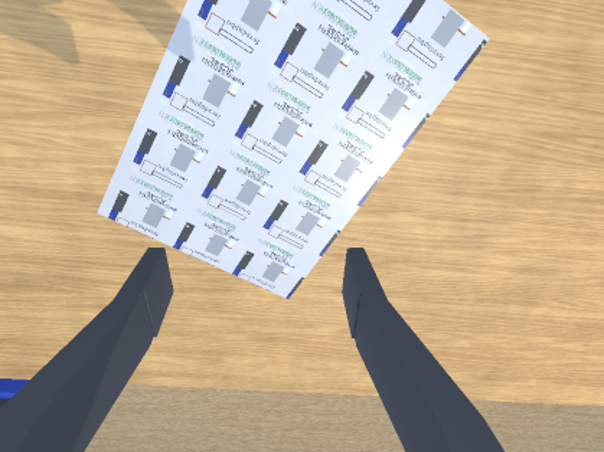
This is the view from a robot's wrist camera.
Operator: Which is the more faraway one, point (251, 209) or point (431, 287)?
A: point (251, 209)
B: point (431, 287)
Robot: B
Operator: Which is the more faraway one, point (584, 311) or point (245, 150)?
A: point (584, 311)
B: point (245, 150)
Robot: A
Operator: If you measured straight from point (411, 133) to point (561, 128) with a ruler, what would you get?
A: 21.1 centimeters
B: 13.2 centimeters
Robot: B
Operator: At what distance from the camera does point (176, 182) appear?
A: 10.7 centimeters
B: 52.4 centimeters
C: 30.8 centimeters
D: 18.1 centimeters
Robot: C
